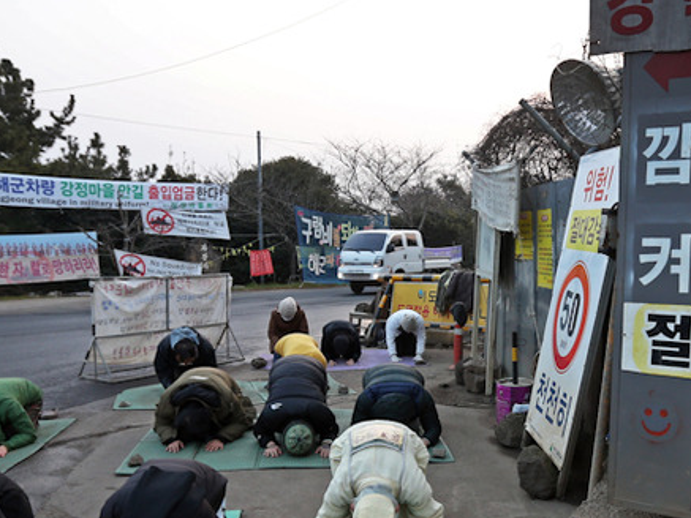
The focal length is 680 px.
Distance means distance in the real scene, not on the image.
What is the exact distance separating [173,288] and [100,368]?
5.05ft

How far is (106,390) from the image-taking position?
9.18 m

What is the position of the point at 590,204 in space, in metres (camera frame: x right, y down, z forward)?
(1.86, -0.42, 4.93)

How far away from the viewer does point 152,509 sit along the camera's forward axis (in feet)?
12.0

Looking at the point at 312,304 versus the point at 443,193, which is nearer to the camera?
the point at 312,304

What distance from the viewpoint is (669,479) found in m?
2.80

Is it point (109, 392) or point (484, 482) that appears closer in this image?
point (484, 482)

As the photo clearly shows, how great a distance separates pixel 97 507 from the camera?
5144 millimetres

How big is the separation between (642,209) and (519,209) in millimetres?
4283

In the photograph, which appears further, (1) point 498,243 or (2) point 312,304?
(2) point 312,304

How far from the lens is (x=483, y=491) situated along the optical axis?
4891 millimetres

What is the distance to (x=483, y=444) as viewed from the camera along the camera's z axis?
6041mm

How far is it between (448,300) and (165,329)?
467 centimetres

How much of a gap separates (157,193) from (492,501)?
21.3 m

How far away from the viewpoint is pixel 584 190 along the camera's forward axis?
5.15m

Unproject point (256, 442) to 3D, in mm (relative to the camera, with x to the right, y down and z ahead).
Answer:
(-749, 1663, 6273)

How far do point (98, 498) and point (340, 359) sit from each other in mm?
5351

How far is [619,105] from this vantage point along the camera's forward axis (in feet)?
16.6

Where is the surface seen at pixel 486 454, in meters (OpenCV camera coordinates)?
(1.25, 1.73, 5.77)

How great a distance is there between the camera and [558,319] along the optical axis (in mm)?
5146

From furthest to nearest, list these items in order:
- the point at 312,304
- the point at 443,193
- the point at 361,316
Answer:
the point at 443,193 → the point at 312,304 → the point at 361,316

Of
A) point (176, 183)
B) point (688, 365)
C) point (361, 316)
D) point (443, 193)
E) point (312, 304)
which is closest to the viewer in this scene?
point (688, 365)

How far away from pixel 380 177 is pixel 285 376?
29.8m
